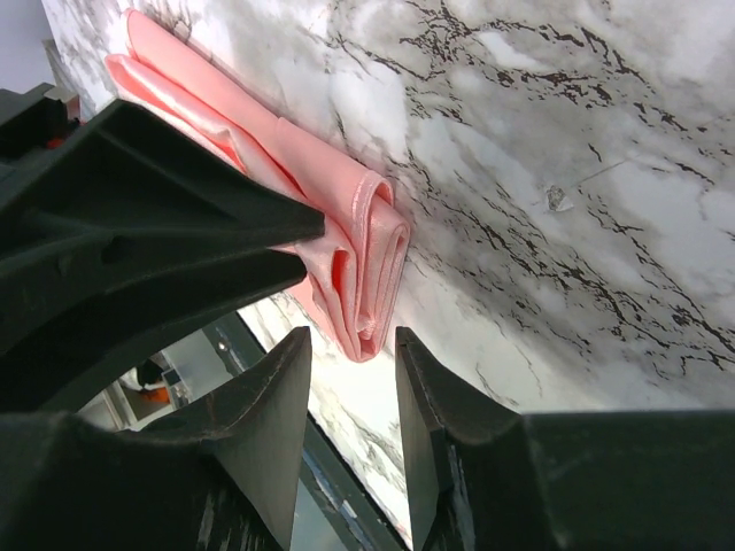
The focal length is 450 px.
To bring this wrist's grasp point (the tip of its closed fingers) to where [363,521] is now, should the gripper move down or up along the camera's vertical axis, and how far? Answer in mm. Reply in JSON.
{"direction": "down", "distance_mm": 177}

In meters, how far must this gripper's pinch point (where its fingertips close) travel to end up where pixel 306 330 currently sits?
0.016

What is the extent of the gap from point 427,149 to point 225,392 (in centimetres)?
9.7

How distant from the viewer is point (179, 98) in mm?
234

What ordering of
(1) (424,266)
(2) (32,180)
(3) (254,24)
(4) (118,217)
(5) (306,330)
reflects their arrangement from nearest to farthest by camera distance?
(2) (32,180) < (4) (118,217) < (5) (306,330) < (1) (424,266) < (3) (254,24)

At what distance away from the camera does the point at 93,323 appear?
0.137 meters

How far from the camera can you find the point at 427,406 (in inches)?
3.26

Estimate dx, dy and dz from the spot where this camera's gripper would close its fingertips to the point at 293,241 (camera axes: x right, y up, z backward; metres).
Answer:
(-0.022, 0.033, -0.013)

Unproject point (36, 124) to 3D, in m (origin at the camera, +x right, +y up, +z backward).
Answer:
(-0.100, 0.046, -0.133)

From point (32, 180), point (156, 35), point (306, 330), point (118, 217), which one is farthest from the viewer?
point (156, 35)

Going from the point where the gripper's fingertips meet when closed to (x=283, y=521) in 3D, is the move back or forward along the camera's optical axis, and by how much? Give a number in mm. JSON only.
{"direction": "back", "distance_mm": 48}

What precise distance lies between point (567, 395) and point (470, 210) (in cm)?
6.6

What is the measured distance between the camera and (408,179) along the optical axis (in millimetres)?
159

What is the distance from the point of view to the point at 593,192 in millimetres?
110

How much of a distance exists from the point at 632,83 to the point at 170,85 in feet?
0.760

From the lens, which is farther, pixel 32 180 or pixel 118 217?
pixel 118 217

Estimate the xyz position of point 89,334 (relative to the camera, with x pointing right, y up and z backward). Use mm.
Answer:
(-85, -17, -134)

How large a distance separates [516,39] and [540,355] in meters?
0.092

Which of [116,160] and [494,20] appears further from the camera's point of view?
[116,160]

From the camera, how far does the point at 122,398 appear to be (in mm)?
2008

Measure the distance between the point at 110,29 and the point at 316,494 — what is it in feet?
1.433

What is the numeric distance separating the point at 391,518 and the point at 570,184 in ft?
0.902

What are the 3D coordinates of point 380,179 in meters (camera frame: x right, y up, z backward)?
(0.003, 0.034, -0.157)

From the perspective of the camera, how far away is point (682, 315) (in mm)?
105

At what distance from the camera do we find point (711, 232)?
94 mm

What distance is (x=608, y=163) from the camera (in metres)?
0.104

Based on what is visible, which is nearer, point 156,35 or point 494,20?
point 494,20
